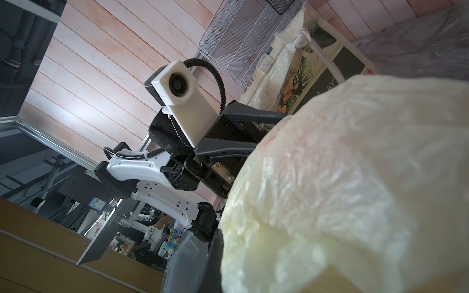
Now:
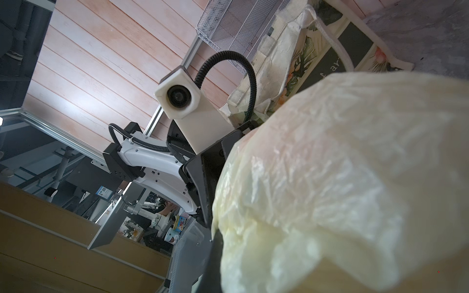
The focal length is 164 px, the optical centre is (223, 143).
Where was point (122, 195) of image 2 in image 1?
[115, 207]
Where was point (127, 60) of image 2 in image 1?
[129, 72]
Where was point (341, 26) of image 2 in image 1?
[335, 49]
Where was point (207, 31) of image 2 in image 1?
[208, 48]
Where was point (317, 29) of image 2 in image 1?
[313, 51]
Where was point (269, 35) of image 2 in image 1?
[268, 54]
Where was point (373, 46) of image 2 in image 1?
[365, 68]
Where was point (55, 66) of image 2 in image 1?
[55, 76]
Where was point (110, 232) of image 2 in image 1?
[101, 246]
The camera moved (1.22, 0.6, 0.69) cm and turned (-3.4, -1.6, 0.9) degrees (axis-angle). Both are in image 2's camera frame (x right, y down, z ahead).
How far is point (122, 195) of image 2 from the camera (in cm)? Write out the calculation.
Match in image 1: (115, 207)
Lens distortion: small
With the camera's turn undone = (115, 207) rotated by (3.4, 1.6, -0.9) degrees = (125, 197)
Shift in x = 125 - 122 = 3 px, too small to triangulate
Depth ≈ 89.0 cm
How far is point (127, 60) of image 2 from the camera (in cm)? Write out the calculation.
Match in image 1: (129, 72)
Lens distortion: small
With the camera's turn undone = (129, 72) rotated by (3.4, 1.6, -0.9) degrees = (131, 63)
Shift in x = 131 - 127 = 4 px, too small to triangulate
Depth ≈ 68.6 cm
